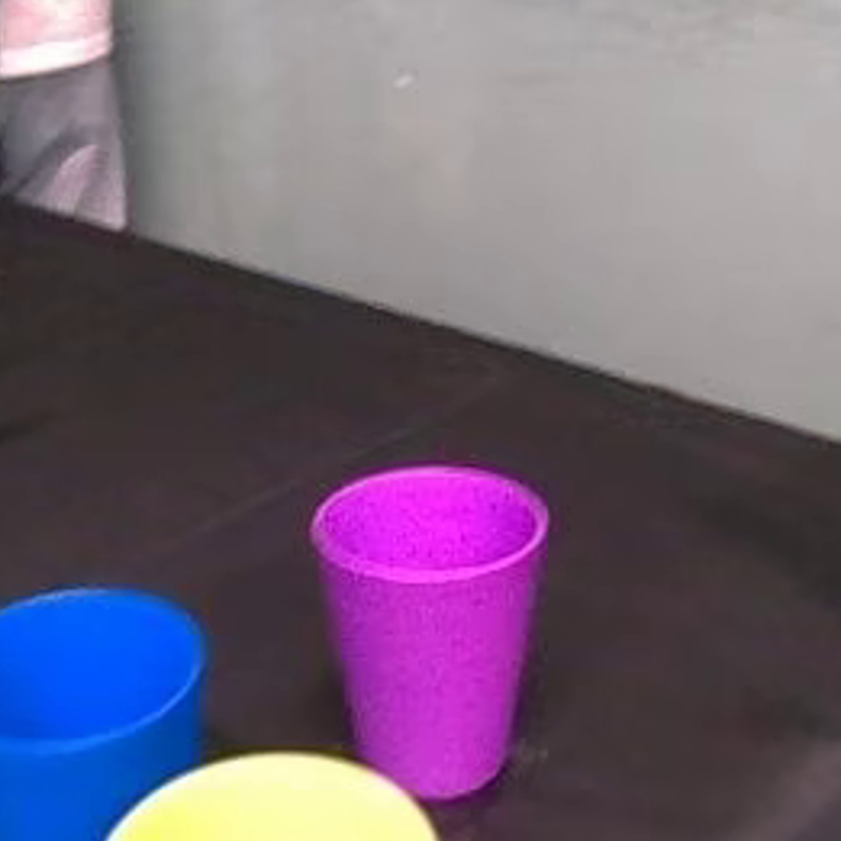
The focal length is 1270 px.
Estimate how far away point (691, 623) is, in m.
0.45
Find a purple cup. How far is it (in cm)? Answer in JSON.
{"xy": [410, 533], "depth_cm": 39.1}
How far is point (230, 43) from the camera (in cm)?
115.9
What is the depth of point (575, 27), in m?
0.90
